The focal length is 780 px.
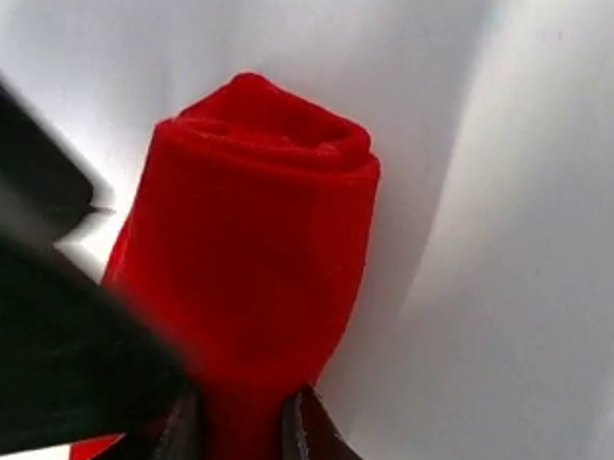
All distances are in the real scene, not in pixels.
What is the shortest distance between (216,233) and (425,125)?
0.05m

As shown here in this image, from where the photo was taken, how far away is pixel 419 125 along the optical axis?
15.4 centimetres

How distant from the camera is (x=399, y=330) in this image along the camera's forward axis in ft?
0.51

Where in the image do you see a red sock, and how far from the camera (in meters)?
(253, 249), 0.125 meters

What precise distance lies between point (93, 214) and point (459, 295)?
0.07m

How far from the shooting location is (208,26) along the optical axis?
173 mm

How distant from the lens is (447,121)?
0.15m

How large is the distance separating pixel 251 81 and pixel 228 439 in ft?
0.24

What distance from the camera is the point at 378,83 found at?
0.16 m

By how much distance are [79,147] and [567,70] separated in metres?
0.11

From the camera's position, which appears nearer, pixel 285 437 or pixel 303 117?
pixel 285 437

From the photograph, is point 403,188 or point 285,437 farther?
point 403,188

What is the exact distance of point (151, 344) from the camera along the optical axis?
10.1cm

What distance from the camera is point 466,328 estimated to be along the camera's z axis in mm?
149

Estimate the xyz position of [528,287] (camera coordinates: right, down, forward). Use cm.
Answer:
(4.1, 1.1, 14.5)

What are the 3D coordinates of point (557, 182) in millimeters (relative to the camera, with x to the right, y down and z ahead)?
(46, -8, 144)

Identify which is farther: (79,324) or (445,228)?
(445,228)

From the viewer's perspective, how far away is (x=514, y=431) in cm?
14.5
